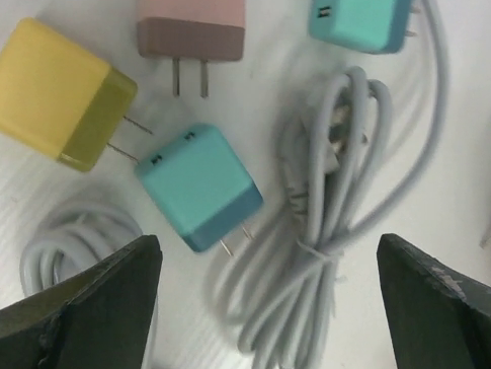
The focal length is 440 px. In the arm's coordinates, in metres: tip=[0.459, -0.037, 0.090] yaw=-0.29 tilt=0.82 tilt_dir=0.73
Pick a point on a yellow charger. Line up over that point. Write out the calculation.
Yellow charger: at (51, 94)
Spot straight below the gripper: (213, 211)
Gap right in the picture ≈ -0.059 m
Gap up in the picture ≈ 0.050 m
Picture right, in the arm's axes = (cos(yaw), sin(yaw)) = (cos(-0.29), sin(-0.29)) = (0.958, -0.286)
Picture up, in the arm's axes = (-sin(yaw), cos(yaw)) = (0.286, 0.958)
Move = gap right · picture right + gap up · picture up = -0.059 · (0.958, -0.286) + 0.050 · (0.286, 0.958) = (-0.042, 0.065) m
Goal = tip + move = (0.459, -0.037) + (-0.042, 0.065) = (0.417, 0.028) m
Distance to move = √((-0.042)² + 0.065²) = 0.077 m
Lined up before moving (within 0.02 m)? 0.077 ≥ 0.02, so no
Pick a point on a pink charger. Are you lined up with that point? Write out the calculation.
Pink charger: at (190, 1)
Spot straight below the gripper: (213, 211)
Gap right in the picture ≈ -0.008 m
Gap up in the picture ≈ 0.085 m
Picture right, in the arm's axes = (cos(yaw), sin(yaw)) = (cos(-0.29), sin(-0.29)) = (0.958, -0.286)
Picture up, in the arm's axes = (-sin(yaw), cos(yaw)) = (0.286, 0.958)
Move = gap right · picture right + gap up · picture up = -0.008 · (0.958, -0.286) + 0.085 · (0.286, 0.958) = (0.017, 0.084) m
Goal = tip + move = (0.459, -0.037) + (0.017, 0.084) = (0.476, 0.047) m
Distance to move = √(0.017² + 0.084²) = 0.086 m
Lined up (within 0.02 m)? 0.086 ≥ 0.02, so no
